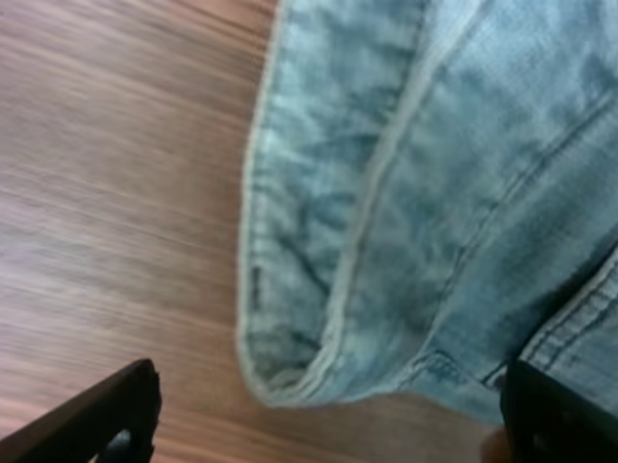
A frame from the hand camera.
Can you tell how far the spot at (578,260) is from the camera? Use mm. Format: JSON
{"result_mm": 141}
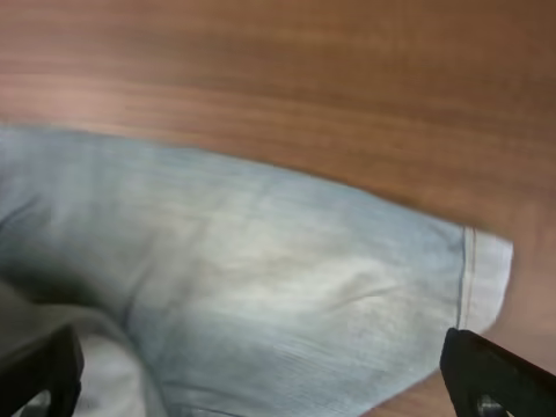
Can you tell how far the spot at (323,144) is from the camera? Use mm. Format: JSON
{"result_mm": 320}
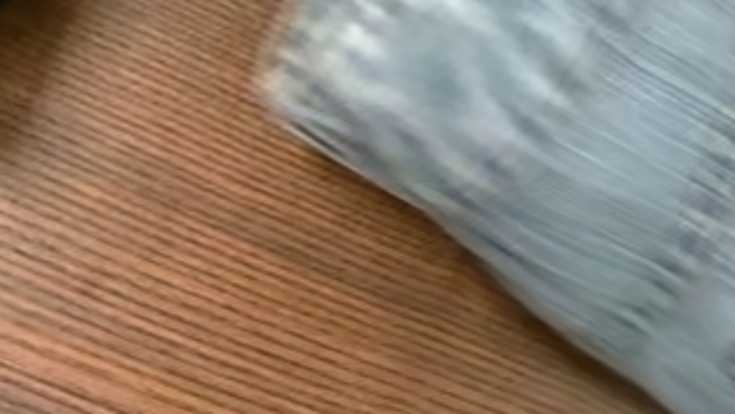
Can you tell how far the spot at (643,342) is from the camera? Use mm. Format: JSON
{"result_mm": 196}
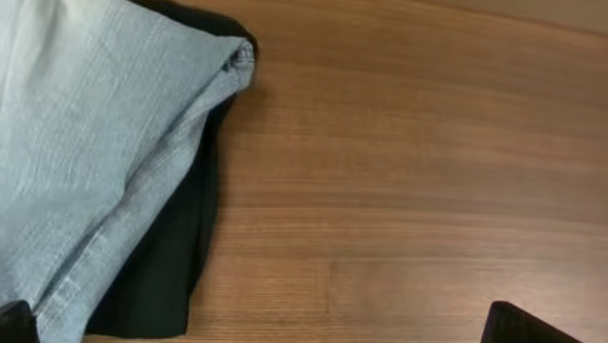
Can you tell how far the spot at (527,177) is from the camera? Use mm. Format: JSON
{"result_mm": 480}
